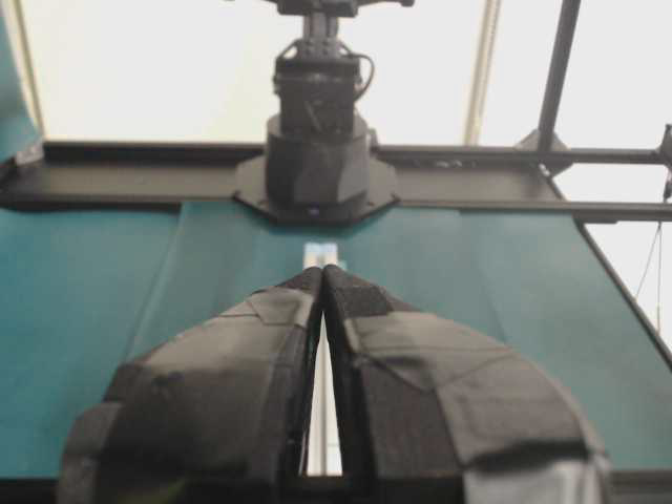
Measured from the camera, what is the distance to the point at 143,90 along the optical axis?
1449 mm

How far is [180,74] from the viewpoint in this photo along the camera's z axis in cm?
142.9

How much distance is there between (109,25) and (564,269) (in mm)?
1091

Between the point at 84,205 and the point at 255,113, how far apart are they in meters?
0.72

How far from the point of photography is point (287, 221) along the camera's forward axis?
2.439 ft

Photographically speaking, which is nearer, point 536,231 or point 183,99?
point 536,231

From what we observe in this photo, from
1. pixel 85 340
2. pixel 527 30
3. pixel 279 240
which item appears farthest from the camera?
pixel 527 30

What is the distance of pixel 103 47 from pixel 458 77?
76.3 cm

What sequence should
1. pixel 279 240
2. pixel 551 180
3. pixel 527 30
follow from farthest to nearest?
pixel 527 30 > pixel 551 180 > pixel 279 240

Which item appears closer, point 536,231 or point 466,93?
point 536,231

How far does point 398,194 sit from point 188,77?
0.79 metres

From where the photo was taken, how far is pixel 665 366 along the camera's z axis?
550 millimetres

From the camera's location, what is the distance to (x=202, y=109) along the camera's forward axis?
1469mm

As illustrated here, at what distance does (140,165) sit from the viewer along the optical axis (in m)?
0.93

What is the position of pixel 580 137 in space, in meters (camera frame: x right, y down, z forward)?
(0.590, -0.255, 1.535)

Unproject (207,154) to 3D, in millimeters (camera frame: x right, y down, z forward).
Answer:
(-166, -132, 951)

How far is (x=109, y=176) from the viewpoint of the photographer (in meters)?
0.89

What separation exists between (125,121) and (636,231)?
1.13 m

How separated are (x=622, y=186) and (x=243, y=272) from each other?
1.01m

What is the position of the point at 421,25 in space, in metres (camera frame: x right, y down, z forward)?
(0.206, -0.468, 1.406)

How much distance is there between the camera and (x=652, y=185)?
137.3cm

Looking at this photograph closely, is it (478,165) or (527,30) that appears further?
(527,30)

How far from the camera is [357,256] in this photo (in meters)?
0.70
